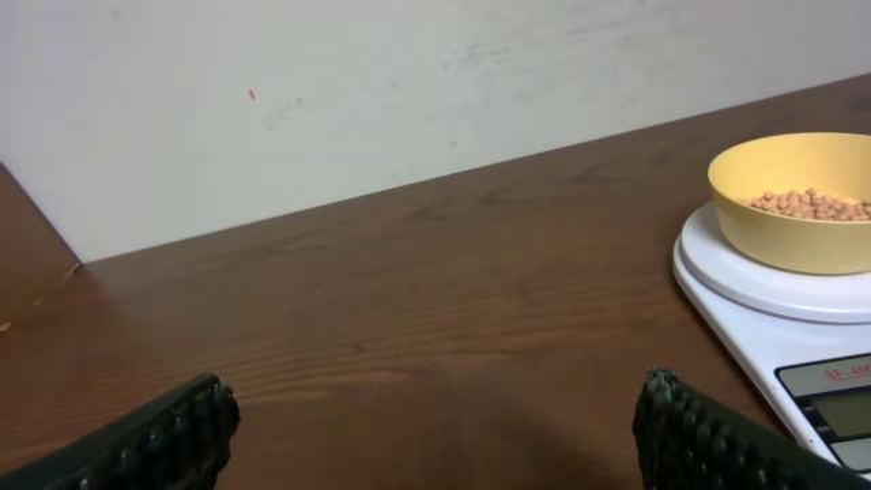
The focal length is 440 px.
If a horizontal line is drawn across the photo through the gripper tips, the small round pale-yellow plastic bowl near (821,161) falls above it.
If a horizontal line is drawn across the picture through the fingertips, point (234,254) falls above it.
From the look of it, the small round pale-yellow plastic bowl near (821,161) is 305 mm from the camera.
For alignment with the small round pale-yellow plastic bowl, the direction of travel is right.
